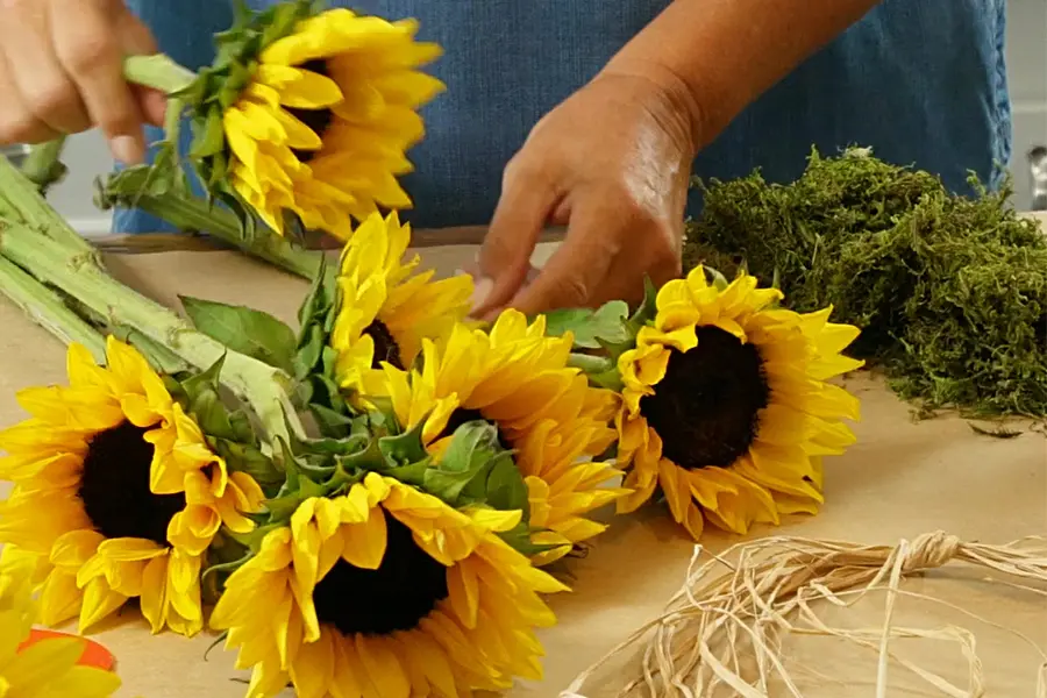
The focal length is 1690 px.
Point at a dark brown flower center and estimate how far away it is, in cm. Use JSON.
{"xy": [709, 401], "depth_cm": 81.6}
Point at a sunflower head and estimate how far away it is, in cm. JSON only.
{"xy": [731, 401], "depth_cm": 81.8}
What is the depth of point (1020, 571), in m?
0.772
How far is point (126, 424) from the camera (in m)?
0.739
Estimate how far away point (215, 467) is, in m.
0.717
